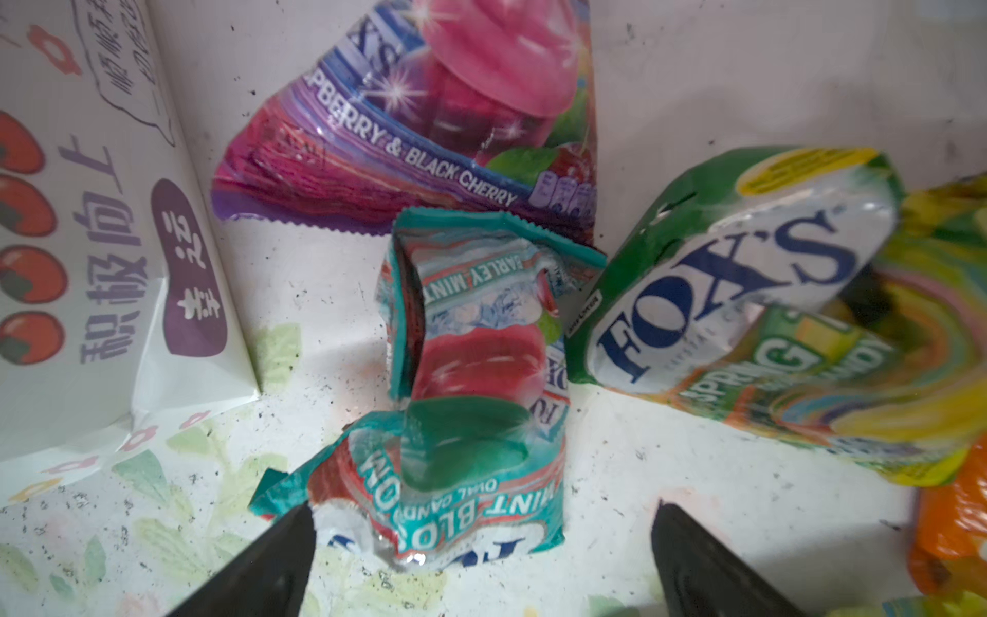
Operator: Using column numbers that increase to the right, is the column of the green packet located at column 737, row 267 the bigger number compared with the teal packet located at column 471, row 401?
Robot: Yes
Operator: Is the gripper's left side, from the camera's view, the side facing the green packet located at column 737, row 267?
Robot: No
